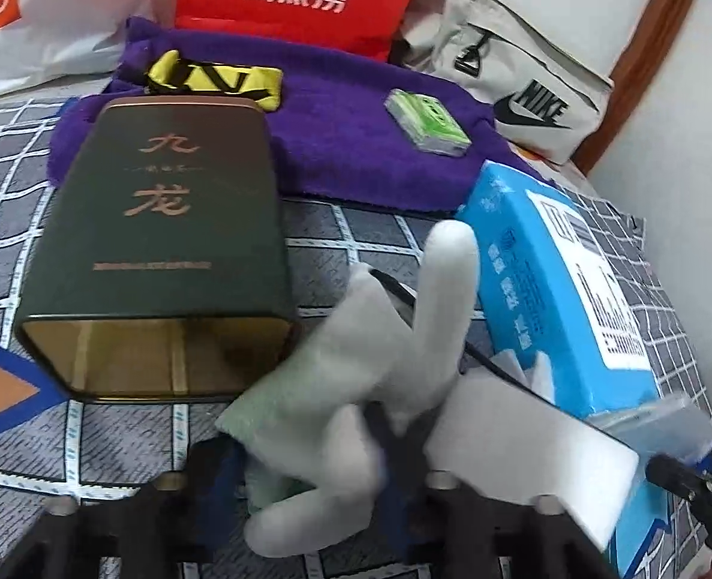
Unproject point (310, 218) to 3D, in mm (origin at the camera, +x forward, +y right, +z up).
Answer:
(200, -24, 39)

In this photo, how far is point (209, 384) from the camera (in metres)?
0.114

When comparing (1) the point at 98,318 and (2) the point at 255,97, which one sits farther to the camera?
(2) the point at 255,97

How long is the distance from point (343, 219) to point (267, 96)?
0.123 metres

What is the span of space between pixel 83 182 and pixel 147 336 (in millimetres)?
59

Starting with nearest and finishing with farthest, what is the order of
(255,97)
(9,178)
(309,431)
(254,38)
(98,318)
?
(98,318)
(309,431)
(9,178)
(255,97)
(254,38)

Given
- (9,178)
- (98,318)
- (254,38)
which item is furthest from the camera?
(254,38)

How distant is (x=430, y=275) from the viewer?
97 mm

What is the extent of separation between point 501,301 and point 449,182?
0.259 ft

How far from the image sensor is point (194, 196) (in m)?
0.099

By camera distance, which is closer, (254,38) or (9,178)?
(9,178)

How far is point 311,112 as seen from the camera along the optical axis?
0.274 meters

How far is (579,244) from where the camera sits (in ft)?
0.618

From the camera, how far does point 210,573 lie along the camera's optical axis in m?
0.087

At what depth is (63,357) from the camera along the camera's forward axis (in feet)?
0.257

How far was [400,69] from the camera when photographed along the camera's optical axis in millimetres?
341

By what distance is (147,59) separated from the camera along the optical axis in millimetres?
212

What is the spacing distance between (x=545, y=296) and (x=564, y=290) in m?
0.010

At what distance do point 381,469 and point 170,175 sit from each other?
0.105 meters

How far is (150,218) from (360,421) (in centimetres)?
8.1

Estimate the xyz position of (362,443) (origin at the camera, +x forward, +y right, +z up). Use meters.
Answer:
(0.089, 0.002, -0.039)

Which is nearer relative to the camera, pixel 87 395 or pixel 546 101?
pixel 87 395

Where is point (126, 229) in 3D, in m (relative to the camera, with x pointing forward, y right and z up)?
(0.084, -0.061, 0.017)
